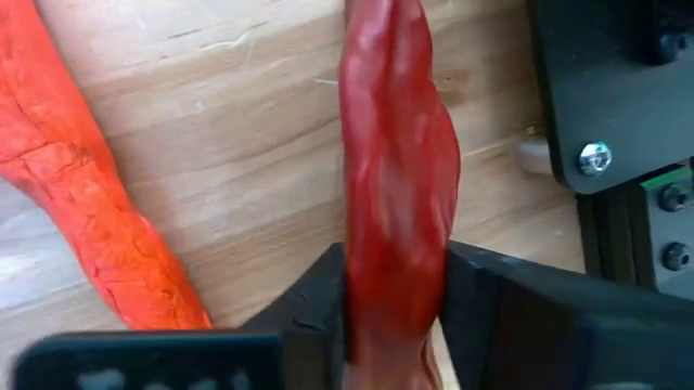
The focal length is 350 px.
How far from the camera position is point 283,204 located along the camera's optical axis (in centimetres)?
11.3

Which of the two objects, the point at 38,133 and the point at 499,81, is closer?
the point at 38,133

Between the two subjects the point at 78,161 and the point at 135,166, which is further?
the point at 135,166

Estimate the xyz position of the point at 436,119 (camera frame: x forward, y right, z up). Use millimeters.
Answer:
(87, 20, 19)

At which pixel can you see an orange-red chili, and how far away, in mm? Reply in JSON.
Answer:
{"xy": [98, 217], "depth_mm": 83}

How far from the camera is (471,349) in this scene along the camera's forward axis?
70 millimetres

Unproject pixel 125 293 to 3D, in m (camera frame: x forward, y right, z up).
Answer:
(0.087, -0.057, -0.024)

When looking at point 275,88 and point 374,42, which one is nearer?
point 374,42

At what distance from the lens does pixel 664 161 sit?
0.352ft

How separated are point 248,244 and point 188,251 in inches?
0.72

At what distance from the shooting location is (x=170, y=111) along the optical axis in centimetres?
10.1

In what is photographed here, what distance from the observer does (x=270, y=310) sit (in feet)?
0.209

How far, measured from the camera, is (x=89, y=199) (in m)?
0.081

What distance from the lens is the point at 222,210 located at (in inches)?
4.30

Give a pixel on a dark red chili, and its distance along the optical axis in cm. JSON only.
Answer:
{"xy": [396, 163], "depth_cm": 8.2}

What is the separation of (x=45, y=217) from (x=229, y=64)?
0.068m

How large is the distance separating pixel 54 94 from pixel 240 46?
0.047 m

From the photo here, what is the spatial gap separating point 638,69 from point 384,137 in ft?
0.262

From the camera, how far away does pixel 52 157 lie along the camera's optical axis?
0.076 metres
